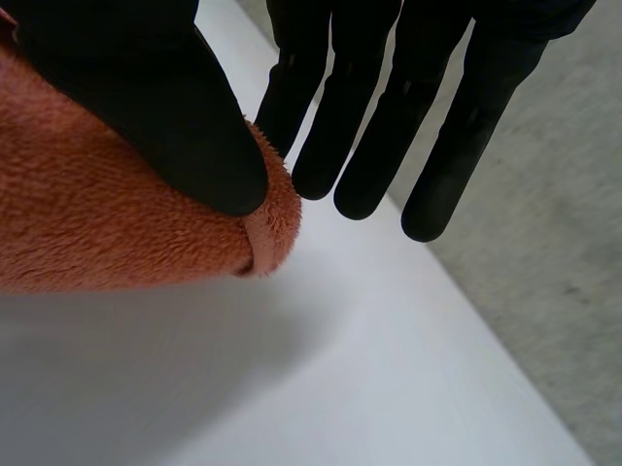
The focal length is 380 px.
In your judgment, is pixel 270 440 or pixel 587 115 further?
pixel 587 115

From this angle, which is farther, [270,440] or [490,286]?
[490,286]

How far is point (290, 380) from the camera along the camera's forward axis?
175 mm

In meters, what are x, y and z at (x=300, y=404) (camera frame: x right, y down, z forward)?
(-0.003, 0.078, 0.171)

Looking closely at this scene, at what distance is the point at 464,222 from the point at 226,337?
1.399 ft

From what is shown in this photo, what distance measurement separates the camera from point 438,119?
0.519m

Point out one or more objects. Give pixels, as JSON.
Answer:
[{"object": "towel", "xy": [98, 222]}]

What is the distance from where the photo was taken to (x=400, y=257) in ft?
1.347

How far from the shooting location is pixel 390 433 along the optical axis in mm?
203

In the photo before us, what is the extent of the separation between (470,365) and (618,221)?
252 millimetres

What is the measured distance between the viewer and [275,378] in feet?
0.558

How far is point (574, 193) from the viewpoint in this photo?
448 millimetres

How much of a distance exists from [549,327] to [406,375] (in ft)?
1.039

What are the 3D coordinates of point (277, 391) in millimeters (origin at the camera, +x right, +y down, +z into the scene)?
(-13, 70, 166)

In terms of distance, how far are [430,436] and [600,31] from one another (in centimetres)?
47.6

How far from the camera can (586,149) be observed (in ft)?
1.443

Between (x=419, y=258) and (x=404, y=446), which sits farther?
(x=419, y=258)

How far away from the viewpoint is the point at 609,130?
1.405 ft
